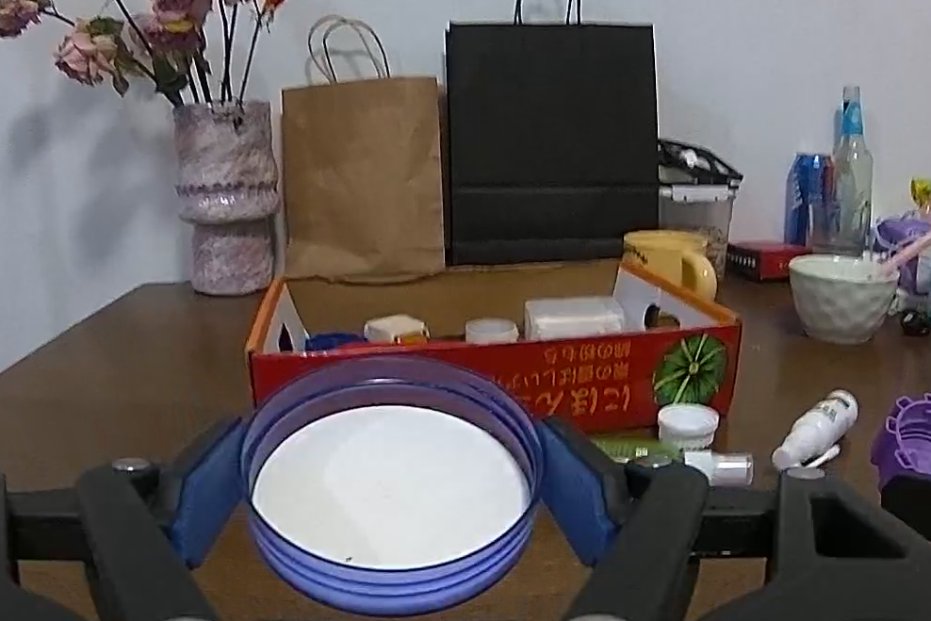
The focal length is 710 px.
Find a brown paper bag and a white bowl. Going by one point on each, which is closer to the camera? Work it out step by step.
Brown paper bag: at (359, 141), depth: about 86.4 cm
White bowl: at (841, 295), depth: about 55.1 cm
Compare the depths: 55.1 < 86.4
Closer to the camera: white bowl
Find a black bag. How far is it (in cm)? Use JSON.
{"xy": [552, 138], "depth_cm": 80.0}
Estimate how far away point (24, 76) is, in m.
0.929
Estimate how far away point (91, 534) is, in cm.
7.8
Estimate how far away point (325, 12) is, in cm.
89.1
